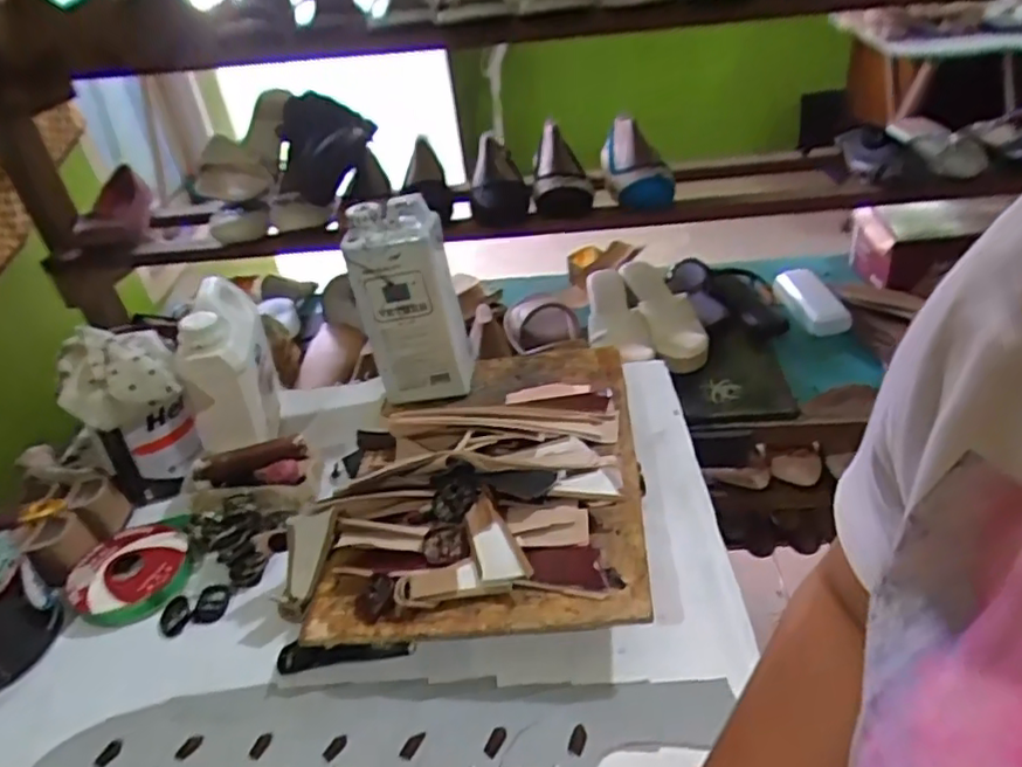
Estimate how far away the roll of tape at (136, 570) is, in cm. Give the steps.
Edges: (69, 604), (188, 536)
Real size: about 12.3 cm
Apparent size = sqrt((188 - 69)^2 + (604 - 536)^2) = 137 px
Focal length: about 740 px
Distance = focal length * real size / apparent size = 740 * 12.3 / 137 = 66.4 cm
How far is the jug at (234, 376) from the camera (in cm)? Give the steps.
Edges: (203, 279), (252, 445)
Real size: about 18.0 cm
Apparent size = sqrt((252 - 203)^2 + (445 - 279)^2) = 173 px
Distance = focal length * real size / apparent size = 740 * 18.0 / 173 = 77.0 cm
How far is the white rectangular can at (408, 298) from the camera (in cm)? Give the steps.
Edges: (384, 202), (433, 400)
Real size: about 20.4 cm
Apparent size = sqrt((433 - 384)^2 + (400 - 202)^2) = 204 px
Distance = focal length * real size / apparent size = 740 * 20.4 / 204 = 74.0 cm
